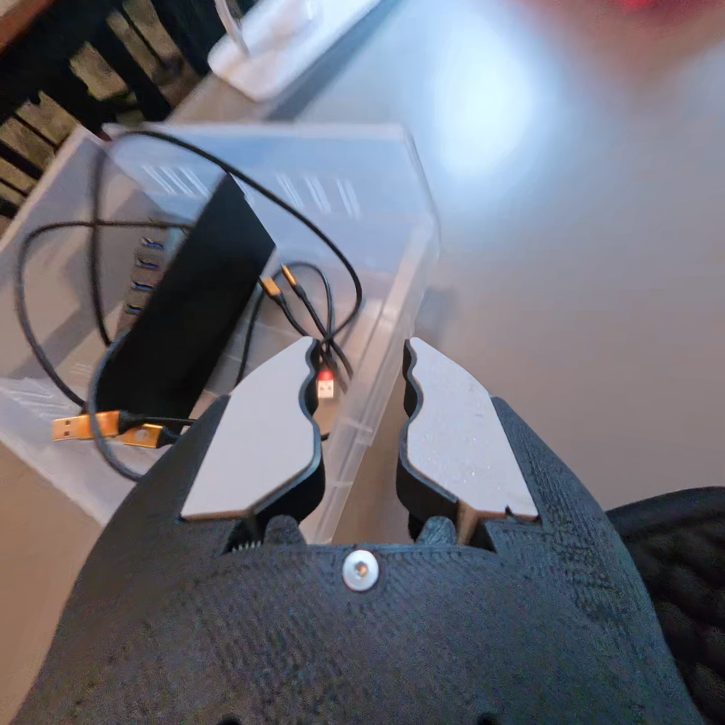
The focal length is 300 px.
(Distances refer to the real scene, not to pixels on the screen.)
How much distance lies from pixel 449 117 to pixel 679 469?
31.1 centimetres

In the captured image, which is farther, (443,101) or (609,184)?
(443,101)

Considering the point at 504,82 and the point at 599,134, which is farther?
the point at 504,82

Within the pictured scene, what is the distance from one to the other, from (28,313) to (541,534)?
410mm

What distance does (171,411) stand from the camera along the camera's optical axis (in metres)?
0.23

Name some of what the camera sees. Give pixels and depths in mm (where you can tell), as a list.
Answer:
- orange USB plug (74, 429): 164 mm
- red-and-silver USB plug (325, 386): 223 mm
- long black USB hub (188, 298): 214 mm
- clear plastic bin (396, 219)

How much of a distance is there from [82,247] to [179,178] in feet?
0.41

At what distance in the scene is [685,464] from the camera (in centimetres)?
16.0

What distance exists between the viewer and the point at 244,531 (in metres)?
0.06

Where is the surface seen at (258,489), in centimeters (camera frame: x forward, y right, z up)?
(6.6, -2.3, -2.8)

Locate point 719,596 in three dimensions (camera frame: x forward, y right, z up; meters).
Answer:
(0.129, 0.151, -0.099)

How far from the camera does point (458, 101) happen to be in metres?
0.28

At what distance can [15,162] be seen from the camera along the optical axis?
4.023 ft

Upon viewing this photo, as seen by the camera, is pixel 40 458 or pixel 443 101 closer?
pixel 40 458

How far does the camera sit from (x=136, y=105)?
66.17 inches

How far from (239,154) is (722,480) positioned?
329mm

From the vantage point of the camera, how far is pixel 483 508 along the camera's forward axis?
63 millimetres

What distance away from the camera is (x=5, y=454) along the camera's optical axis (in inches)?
11.93
